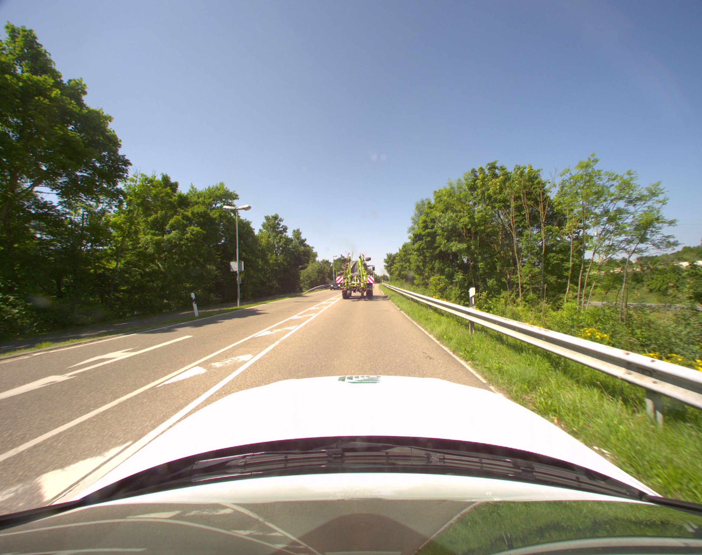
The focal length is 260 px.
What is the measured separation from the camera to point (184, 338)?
6865mm

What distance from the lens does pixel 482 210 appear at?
14678mm

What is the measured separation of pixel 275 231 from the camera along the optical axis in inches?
1586

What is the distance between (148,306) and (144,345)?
39.3 ft

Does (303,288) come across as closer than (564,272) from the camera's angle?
No

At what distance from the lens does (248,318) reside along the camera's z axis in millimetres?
10458

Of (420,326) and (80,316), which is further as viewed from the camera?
(80,316)

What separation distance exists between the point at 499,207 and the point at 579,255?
14.9ft

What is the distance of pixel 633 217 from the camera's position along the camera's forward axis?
1008 cm

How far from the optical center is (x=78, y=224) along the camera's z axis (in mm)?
12225

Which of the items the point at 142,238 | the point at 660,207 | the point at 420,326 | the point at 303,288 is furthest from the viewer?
the point at 303,288

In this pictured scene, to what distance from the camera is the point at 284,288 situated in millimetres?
38149

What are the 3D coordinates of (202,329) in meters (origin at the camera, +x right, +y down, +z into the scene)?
(-4.78, 1.64, 8.18)

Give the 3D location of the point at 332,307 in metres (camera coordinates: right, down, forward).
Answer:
(-1.24, 1.65, 14.02)

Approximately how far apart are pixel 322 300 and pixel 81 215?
14499 millimetres

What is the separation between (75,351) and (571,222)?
18758mm

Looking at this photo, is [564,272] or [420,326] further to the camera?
[564,272]

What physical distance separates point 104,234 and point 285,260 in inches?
1003

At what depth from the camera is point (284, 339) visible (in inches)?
257

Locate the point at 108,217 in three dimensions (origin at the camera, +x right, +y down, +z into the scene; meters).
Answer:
(-16.16, -3.75, 17.16)

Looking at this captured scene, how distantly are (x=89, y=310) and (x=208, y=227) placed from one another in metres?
8.38

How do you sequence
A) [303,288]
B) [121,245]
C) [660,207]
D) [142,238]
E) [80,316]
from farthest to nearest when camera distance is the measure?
[303,288] → [142,238] → [121,245] → [80,316] → [660,207]

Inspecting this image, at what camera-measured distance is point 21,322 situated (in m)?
10.2
